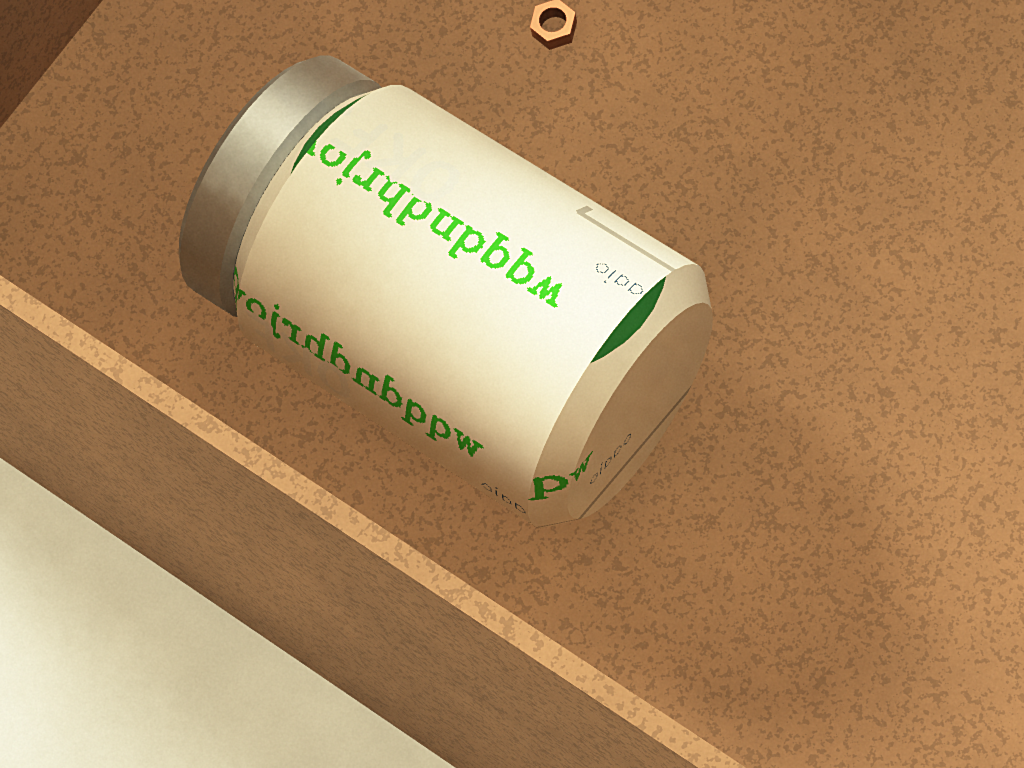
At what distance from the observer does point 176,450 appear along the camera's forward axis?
0.62 metres

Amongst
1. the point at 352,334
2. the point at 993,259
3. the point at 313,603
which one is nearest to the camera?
the point at 313,603

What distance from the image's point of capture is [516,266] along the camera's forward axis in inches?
27.83

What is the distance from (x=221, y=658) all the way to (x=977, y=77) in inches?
8.57

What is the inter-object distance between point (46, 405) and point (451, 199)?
0.10 m

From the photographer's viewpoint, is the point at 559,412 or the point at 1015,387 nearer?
the point at 559,412

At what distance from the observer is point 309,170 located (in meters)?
0.72

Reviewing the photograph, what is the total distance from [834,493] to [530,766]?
0.12 meters

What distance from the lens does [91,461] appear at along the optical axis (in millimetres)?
696

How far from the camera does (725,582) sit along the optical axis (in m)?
0.75

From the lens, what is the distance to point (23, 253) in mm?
794

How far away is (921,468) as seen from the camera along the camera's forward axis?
0.75 metres

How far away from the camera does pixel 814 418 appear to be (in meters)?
0.76

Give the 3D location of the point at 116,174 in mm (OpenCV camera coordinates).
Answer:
(-93, -49, 798)

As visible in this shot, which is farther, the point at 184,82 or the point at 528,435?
the point at 184,82

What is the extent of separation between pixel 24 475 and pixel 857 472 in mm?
189

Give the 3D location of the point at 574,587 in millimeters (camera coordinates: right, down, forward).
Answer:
(14, 45, 750)

